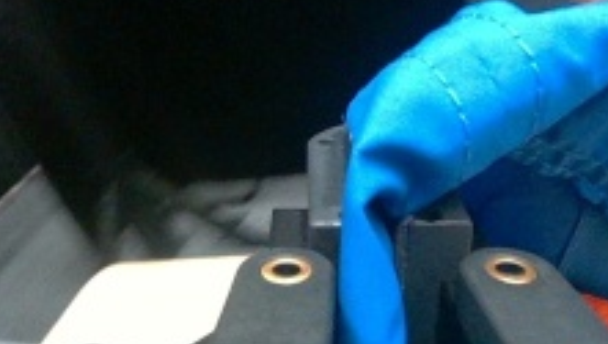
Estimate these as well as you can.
Prompt: From the camera's point of view, how much farther is the spot at [147, 144] than the spot at [281, 59]?
Response: around 0.28 m

Prompt: Camera-to-spot at [290, 326] range?
Response: around 0.07 m

Prompt: what depth is the spot at [177, 31] at
Response: around 1.36 m

Prompt: Is the spot at [337, 108] nearer to the camera than the spot at [160, 328], or the other way round?
Response: the spot at [160, 328]

